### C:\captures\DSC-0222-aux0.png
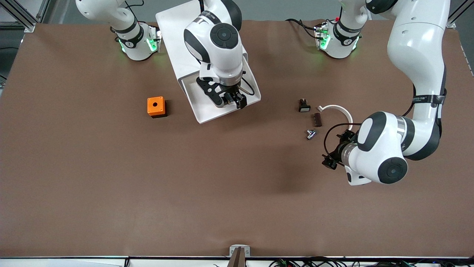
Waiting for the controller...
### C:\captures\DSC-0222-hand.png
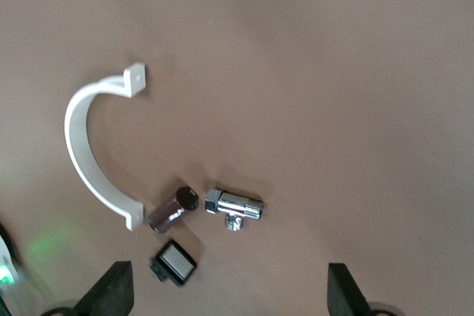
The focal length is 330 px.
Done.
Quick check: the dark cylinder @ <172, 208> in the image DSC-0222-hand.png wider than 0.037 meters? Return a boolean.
false

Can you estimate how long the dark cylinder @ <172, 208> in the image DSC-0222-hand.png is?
0.067 meters

